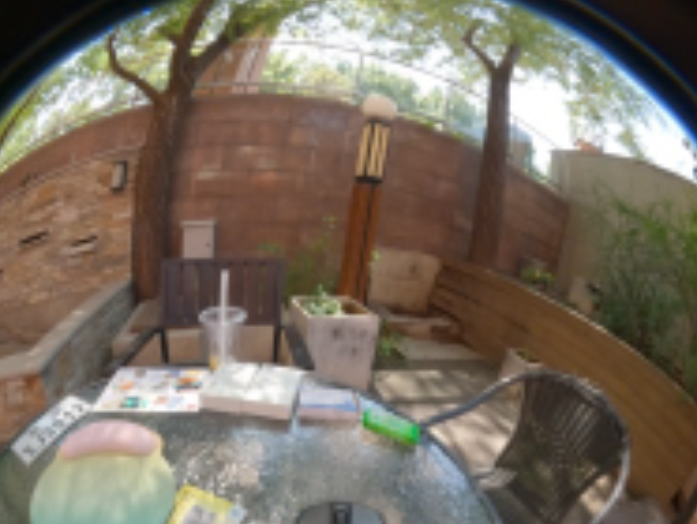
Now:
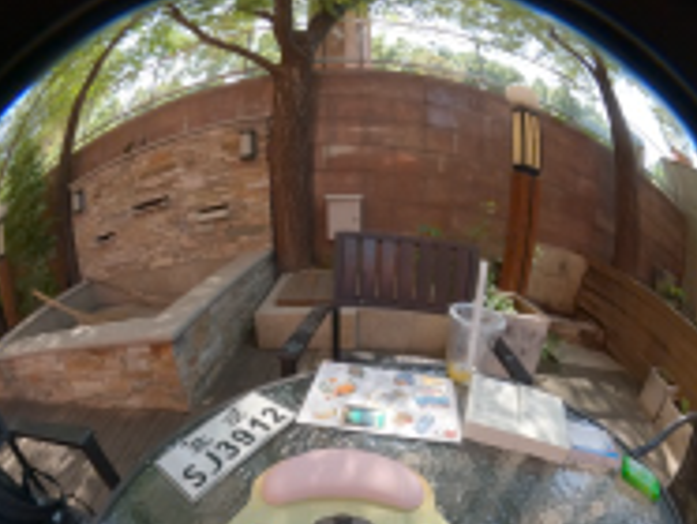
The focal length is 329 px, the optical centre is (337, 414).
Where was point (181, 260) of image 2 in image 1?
[54, 294]
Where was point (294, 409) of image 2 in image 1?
[91, 403]
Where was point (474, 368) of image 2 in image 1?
[228, 358]
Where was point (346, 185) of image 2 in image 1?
[203, 211]
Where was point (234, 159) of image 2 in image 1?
[105, 190]
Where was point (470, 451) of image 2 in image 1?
[204, 416]
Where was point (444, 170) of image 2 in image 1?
[296, 188]
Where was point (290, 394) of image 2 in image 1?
[92, 394]
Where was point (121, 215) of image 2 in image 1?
[9, 251]
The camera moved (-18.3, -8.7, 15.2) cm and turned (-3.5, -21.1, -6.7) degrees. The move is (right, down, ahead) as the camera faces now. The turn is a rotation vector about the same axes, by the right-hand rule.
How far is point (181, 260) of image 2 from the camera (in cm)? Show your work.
In image 1: (54, 294)
Lens distortion: too large to triangulate
Estimated depth ≈ 281.2 cm
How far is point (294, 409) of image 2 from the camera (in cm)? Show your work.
In image 1: (91, 403)
Lens distortion: too large to triangulate
Estimated depth ≈ 44.4 cm
